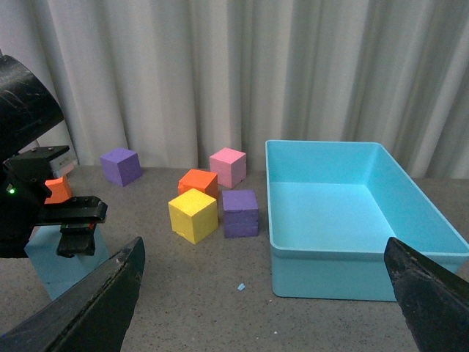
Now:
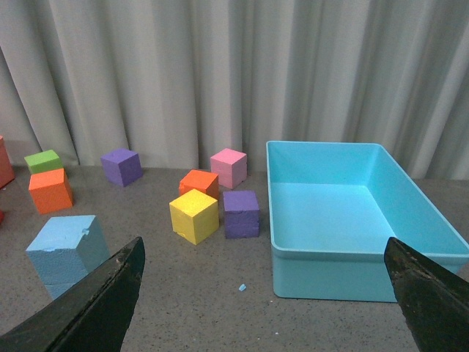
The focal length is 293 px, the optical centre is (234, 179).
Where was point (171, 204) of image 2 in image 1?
[170, 203]
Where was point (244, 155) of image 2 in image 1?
[243, 154]
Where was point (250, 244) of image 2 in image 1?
[250, 243]
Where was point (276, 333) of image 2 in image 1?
[275, 332]
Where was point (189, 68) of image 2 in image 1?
[188, 67]
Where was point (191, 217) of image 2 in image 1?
[190, 216]
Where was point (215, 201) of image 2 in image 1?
[214, 200]
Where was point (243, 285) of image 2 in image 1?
[242, 284]
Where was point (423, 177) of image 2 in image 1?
[423, 176]
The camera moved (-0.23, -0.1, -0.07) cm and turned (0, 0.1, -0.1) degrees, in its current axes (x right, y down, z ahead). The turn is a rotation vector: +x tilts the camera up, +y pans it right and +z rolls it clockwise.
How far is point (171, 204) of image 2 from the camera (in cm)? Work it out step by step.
Match in image 1: (170, 203)
Lens distortion: small
With the camera's turn undone = (170, 203) rotated by (0, -0.1, 0.1) degrees = (169, 203)
Disparity in x = 169 - 171 = -2 px, too small to triangulate
Depth ≈ 48.5 cm
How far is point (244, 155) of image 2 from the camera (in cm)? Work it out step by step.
Match in image 1: (243, 154)
Lens distortion: small
With the camera's turn undone = (243, 154) rotated by (0, -0.1, 0.1) degrees = (243, 154)
Disparity in x = 243 - 244 = -1 px, too small to triangulate
Depth ≈ 66.0 cm
